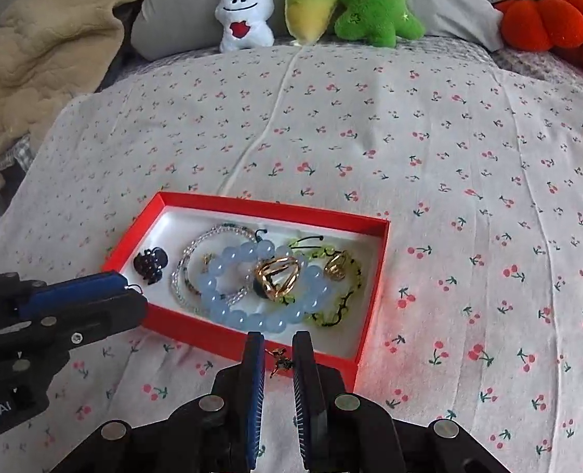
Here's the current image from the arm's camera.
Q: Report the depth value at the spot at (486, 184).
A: approximately 264 millimetres
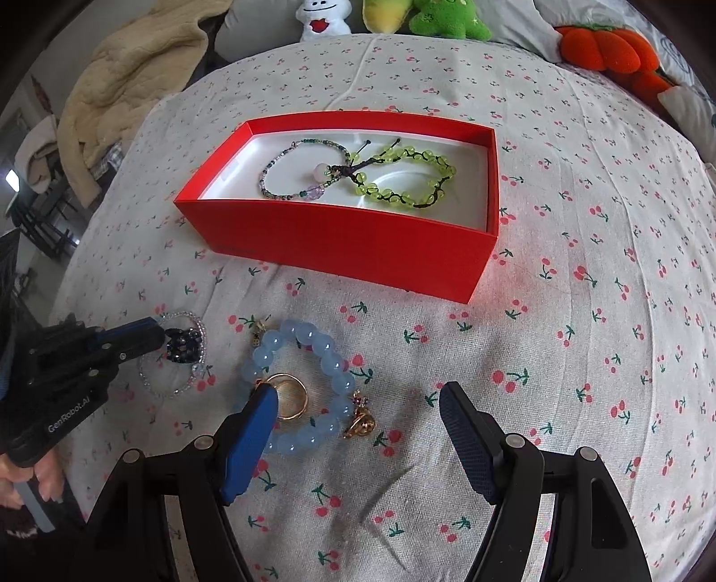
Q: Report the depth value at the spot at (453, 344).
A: approximately 131 millimetres
